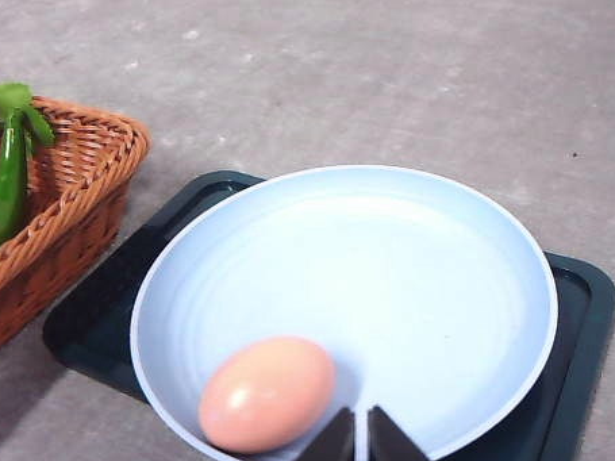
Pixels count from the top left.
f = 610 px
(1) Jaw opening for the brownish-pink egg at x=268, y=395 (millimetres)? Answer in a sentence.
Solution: Edge to edge, the brownish-pink egg at x=268, y=395 spans 60 mm.
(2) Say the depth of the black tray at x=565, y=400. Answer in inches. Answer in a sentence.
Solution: The black tray at x=565, y=400 is at a depth of 10.6 in.
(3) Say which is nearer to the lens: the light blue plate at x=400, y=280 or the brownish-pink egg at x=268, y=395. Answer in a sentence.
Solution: From the camera's viewpoint, the closer of the light blue plate at x=400, y=280 and the brownish-pink egg at x=268, y=395 is the brownish-pink egg.
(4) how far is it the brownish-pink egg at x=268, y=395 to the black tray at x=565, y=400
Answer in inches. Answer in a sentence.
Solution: The estimated distance from the black tray at x=565, y=400 to the brownish-pink egg at x=268, y=395 is 5.1 in.
